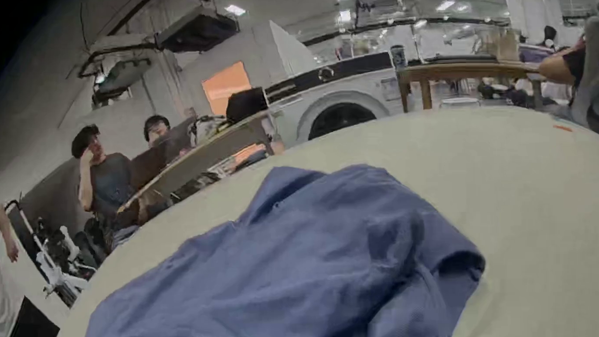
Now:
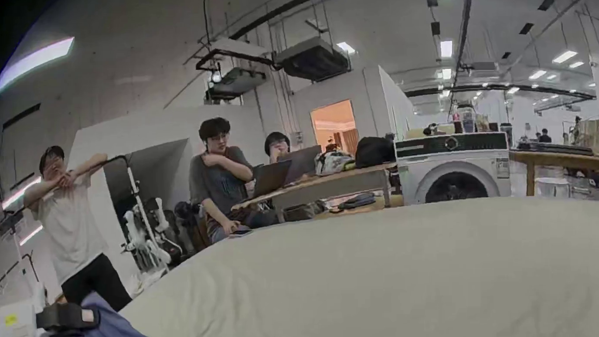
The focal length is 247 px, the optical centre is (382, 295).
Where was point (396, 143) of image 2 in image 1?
[265, 89]
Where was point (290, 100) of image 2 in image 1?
[179, 77]
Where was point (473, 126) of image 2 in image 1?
[351, 51]
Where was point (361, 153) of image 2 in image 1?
[231, 111]
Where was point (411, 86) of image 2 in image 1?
[309, 34]
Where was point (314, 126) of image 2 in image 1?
[207, 97]
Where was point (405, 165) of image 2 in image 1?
[278, 110]
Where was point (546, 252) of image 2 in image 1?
[414, 159]
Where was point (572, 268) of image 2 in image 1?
[449, 170]
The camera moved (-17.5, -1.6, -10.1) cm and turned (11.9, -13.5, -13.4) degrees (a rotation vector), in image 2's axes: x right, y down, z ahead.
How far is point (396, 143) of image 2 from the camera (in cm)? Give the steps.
Match in image 1: (265, 89)
Lens distortion: too large to triangulate
Depth ≈ 113.1 cm
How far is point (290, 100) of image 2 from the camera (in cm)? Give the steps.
Match in image 1: (179, 77)
Lens distortion: too large to triangulate
Depth ≈ 471.0 cm
